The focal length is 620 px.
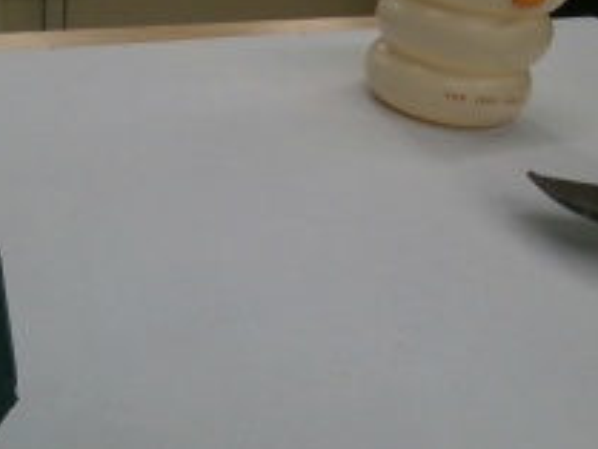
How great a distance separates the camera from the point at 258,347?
0.651 feet

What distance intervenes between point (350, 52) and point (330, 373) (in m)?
0.341

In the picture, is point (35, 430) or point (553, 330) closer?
point (35, 430)

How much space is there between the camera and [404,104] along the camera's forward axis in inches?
15.05

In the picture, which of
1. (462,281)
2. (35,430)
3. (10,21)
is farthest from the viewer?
(10,21)

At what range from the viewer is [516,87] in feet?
1.244

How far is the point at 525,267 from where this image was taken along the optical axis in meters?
0.266

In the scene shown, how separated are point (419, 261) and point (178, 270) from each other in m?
0.098

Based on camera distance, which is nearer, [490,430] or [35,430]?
[35,430]

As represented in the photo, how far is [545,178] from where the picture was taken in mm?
287

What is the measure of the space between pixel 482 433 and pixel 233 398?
0.074 meters

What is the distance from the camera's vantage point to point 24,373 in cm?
17.1

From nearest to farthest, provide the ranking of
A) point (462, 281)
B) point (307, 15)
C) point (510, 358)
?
1. point (510, 358)
2. point (462, 281)
3. point (307, 15)

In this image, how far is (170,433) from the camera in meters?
0.163

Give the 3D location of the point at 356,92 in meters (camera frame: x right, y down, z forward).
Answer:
(0.036, -0.085, 0.415)

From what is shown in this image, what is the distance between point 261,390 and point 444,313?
8.2 cm

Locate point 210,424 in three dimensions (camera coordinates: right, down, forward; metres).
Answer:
(-0.025, 0.056, 0.168)

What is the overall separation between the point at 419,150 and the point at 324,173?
0.068m

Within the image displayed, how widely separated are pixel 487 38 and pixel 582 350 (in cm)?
19.2

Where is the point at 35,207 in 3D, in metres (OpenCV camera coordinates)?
(-0.108, -0.007, 0.246)

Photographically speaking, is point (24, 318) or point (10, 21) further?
point (10, 21)

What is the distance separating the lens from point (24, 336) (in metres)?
0.184

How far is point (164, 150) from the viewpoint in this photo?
307 mm
